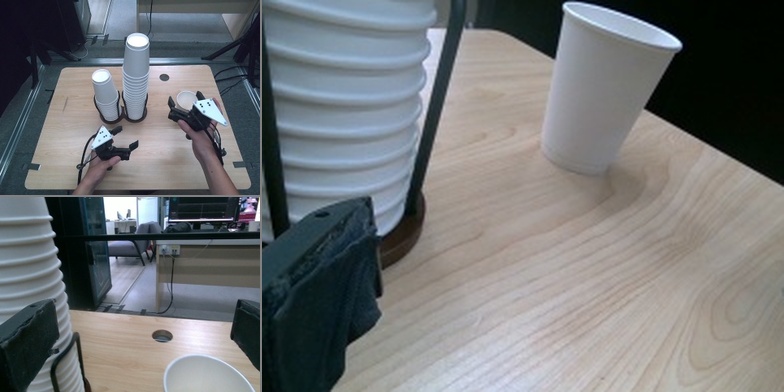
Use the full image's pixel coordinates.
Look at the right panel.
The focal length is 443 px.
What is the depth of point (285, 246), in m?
0.07
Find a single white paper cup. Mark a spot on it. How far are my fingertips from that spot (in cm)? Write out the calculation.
Where the fingertips would meet: pixel (575, 238), depth ≈ 11.4 cm
Single white paper cup: pixel (606, 88), depth ≈ 30.1 cm
Forward = object depth - fingertip depth = 30.1 - 11.4 = 18.7 cm
Right of the fingertips ≈ 3.7 cm
Down from the fingertips ≈ -9.0 cm
Straight-line distance = √(forward² + right² + down²) = √(18.7² + 3.7² + (-9.0)²) = 21.1 cm
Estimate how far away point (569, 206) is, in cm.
30.7
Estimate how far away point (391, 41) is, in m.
0.16
